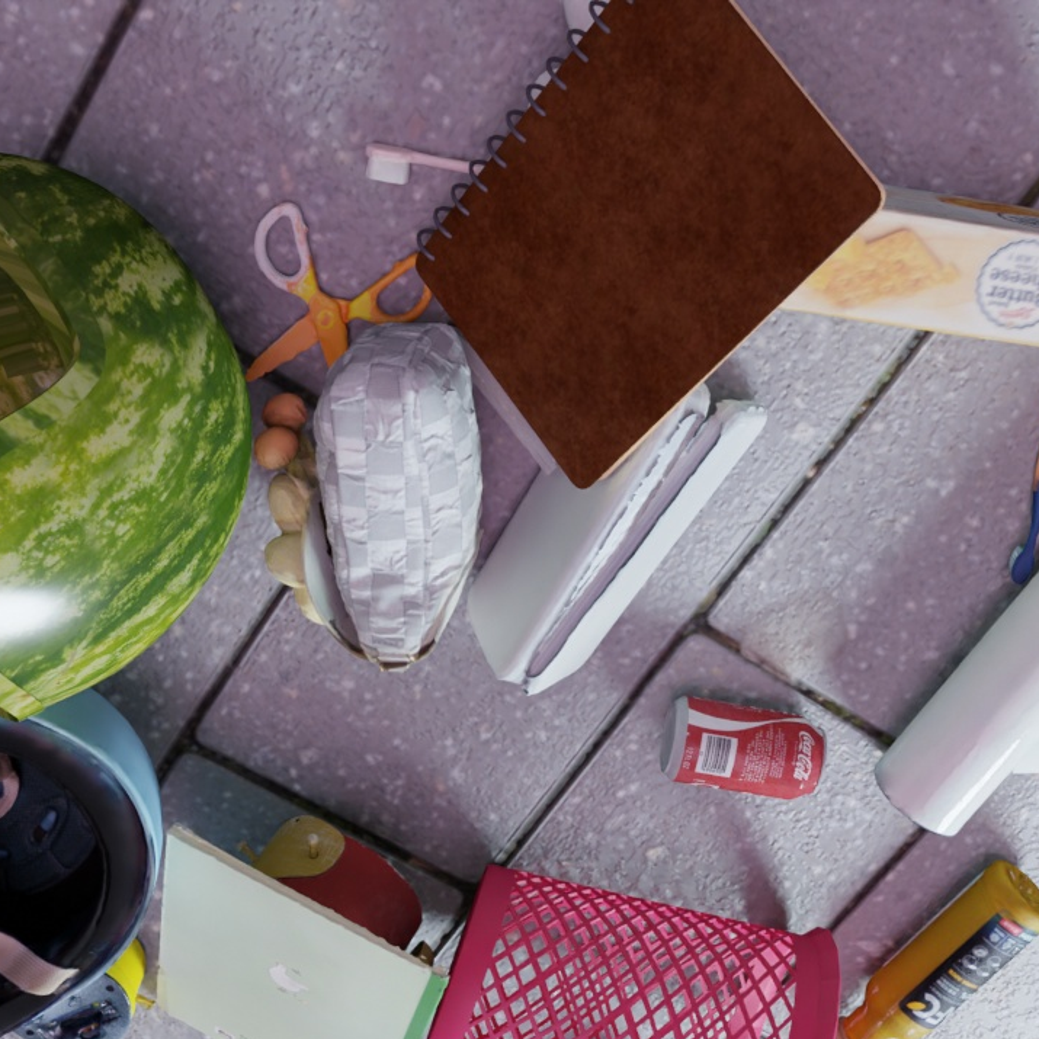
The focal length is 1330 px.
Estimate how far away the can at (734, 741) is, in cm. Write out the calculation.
Endpoints: (671, 737), (824, 762)
Real size ≈ 9.8 cm
Size in pixels = √((824 - 671)² + (762 - 737)²) = 155 px
Distance = focal length × real size / size in pixels = 1330 × 9.8 / 155 = 84.1 cm
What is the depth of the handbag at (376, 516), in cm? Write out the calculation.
Endpoints: (406, 322), (382, 668)
Real size ≈ 18.7 cm
Size in pixels = √((406 - 382)² + (668 - 322)²) = 347 px
Distance = focal length × real size / size in pixels = 1330 × 18.7 / 347 = 71.7 cm
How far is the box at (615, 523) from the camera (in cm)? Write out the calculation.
Endpoints: (705, 385), (491, 670)
Real size ≈ 20.3 cm
Size in pixels = √((705 - 491)² + (670 - 385)²) = 356 px
Distance = focal length × real size / size in pixels = 1330 × 20.3 / 356 = 75.8 cm
